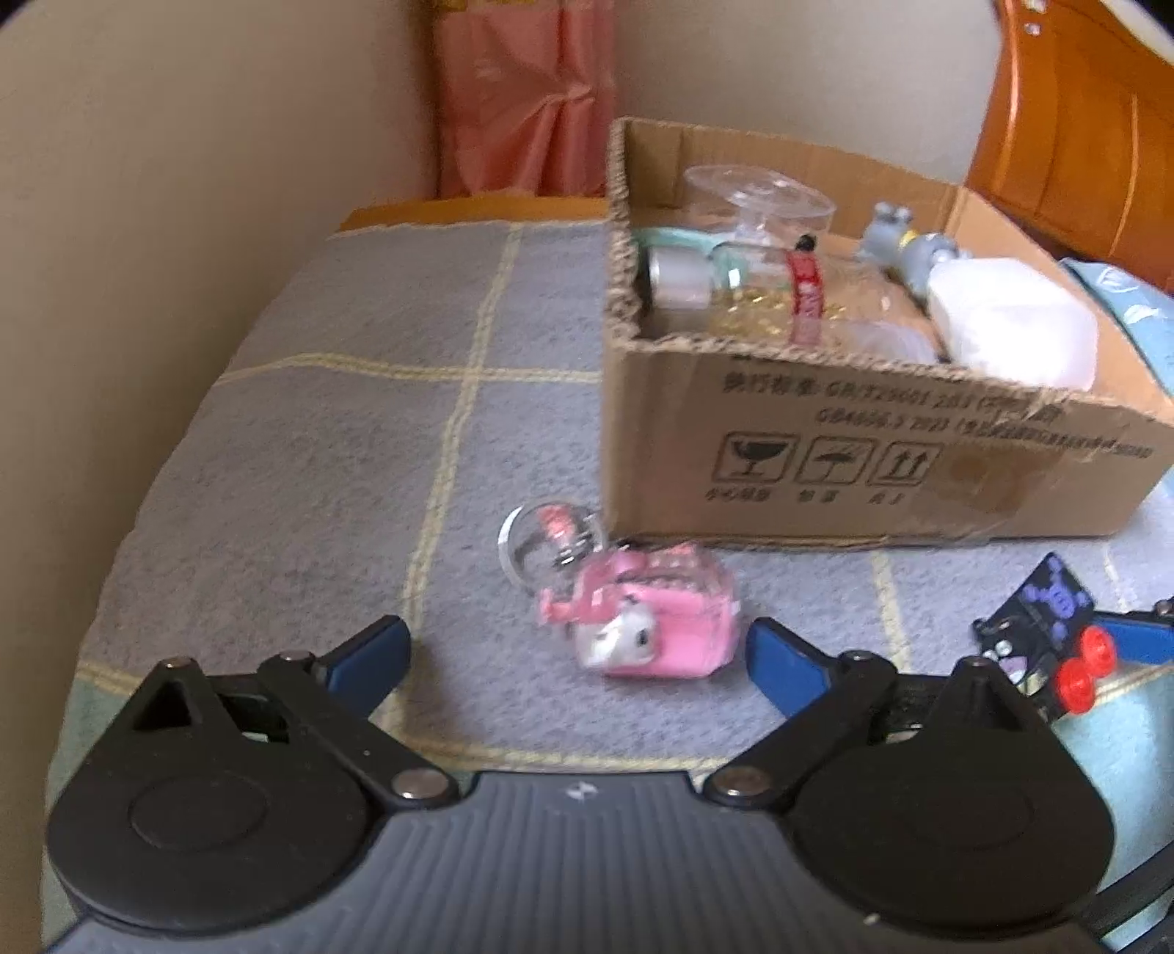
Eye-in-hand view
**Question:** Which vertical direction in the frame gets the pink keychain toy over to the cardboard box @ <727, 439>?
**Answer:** up

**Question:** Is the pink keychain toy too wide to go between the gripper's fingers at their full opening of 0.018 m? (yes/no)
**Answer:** yes

